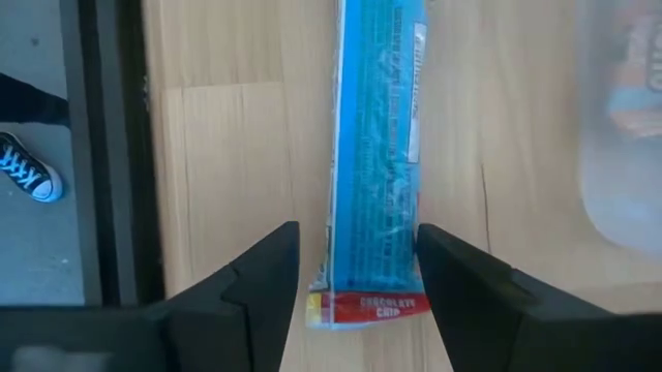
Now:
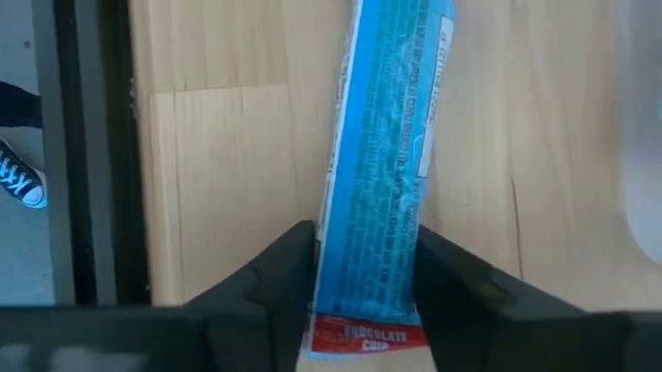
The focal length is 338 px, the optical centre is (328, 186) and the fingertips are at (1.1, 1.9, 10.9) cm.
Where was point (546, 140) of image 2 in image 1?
[512, 131]
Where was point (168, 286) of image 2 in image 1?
[179, 275]
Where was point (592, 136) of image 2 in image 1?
[552, 129]
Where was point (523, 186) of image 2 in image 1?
[491, 173]
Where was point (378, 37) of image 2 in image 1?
[361, 48]
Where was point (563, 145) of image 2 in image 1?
[527, 137]
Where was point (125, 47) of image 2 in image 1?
[139, 44]
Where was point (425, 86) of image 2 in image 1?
[406, 86]
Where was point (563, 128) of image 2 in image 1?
[527, 122]
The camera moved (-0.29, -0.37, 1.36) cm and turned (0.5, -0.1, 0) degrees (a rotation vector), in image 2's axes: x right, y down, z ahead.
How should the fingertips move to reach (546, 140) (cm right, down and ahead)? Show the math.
In image 1: (512, 131)
Lens distortion: small
Corrected for the turn = (512, 131) rotated by (-0.5, 0.1, 0) degrees = (513, 134)
Shift in x = 513 - 546 = -33 px
Pixels from centre = 513 - 328 = 185 px
Depth = (focal length * move right - pixels from centre * move ahead) / shift = (338 * (-0.29) - 185 * 1.36) / (-33) = (-98.02 - 251.6) / (-33) = -349.62 / (-33) = 10.6 cm
Right of the camera = (x - centre x) * depth / focal length = (546 - 328) * 10.6 / 338 = 6.8 cm
Down from the camera = (y - centre y) * depth / focal length = (140 - 186) * 10.6 / 338 = -1.4 cm
From the fingertips = (right, down, depth) - fingertips = (6.8, -1.4, 10.6) - (1.1, 1.9, 10.9) = (5.7, -3.3, -0.3) cm
Between the fingers? no
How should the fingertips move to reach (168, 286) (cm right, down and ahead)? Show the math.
In image 1: (179, 275)
Lens distortion: small
Corrected for the turn = (179, 275) rotated by (-0.5, 0.1, 0) degrees = (179, 278)
Shift in x = 179 - 168 = 11 px
Pixels from centre = 179 - 328 = -149 px
Depth = (focal length * move right - pixels from centre * move ahead) / shift = (338 * (-0.29) - (-149) * 1.36) / 11 = (-98.02 - (-202.64)) / 11 = 104.62 / 11 = 9.5 cm
Right of the camera = (x - centre x) * depth / focal length = (168 - 328) * 9.5 / 338 = -4.5 cm
Down from the camera = (y - centre y) * depth / focal length = (286 - 186) * 9.5 / 338 = 2.8 cm
From the fingertips = (right, down, depth) - fingertips = (-4.5, 2.8, 9.5) - (1.1, 1.9, 10.9) = (-5.6, 0.9, -1.4) cm
Between the fingers? no
